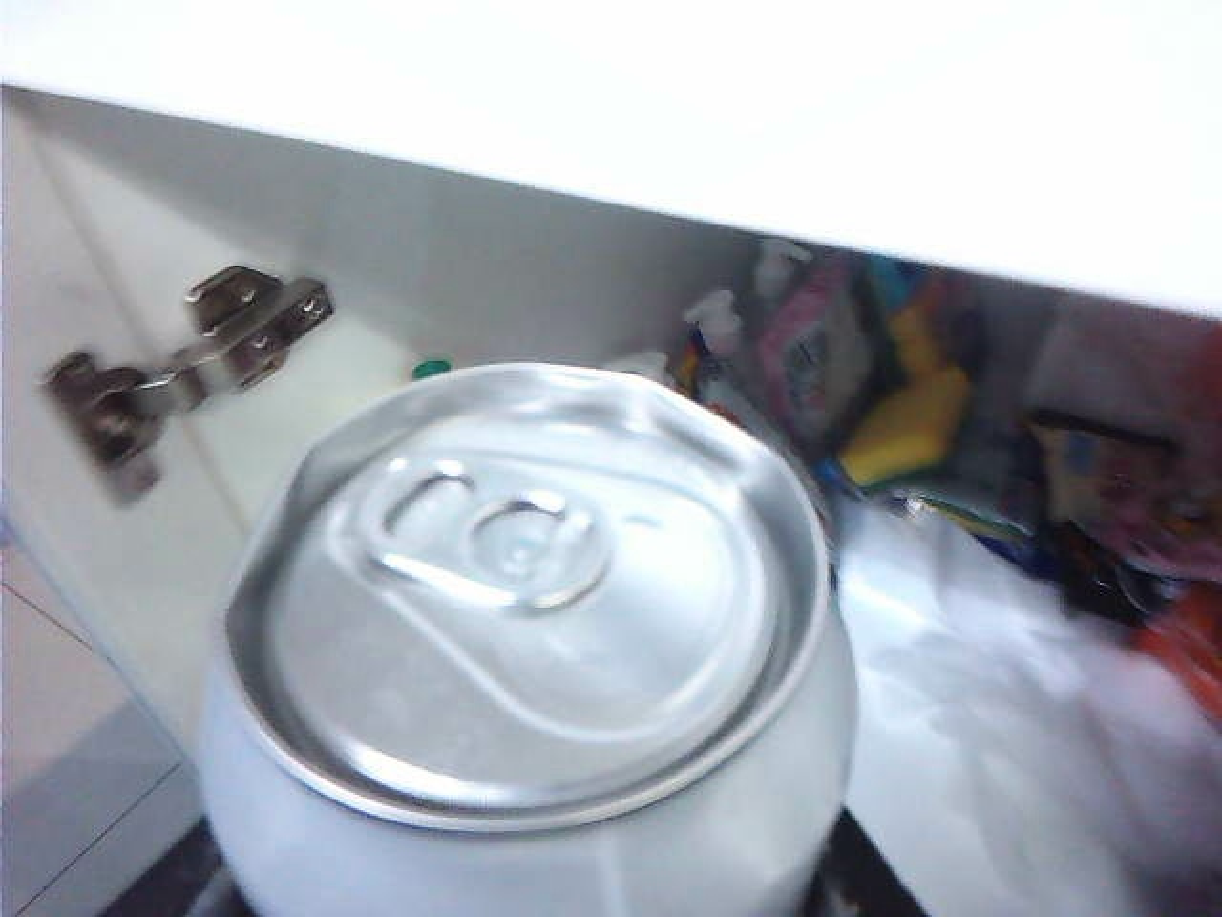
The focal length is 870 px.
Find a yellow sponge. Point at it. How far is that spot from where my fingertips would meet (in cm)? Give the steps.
Where the fingertips would meet: pixel (540, 794), depth ≈ 9.6 cm
Yellow sponge: pixel (905, 434), depth ≈ 61.2 cm
Forward = object depth − fingertip depth = 61.2 − 9.6 = 51.6 cm
Right of the fingertips ≈ 20.9 cm
Down from the fingertips ≈ -5.2 cm
Straight-line distance = √(forward² + right² + down²) = √(51.6² + 20.9² + (-5.2)²) = 55.9 cm
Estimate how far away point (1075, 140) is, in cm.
9.5
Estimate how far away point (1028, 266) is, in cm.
10.5
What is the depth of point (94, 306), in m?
0.311
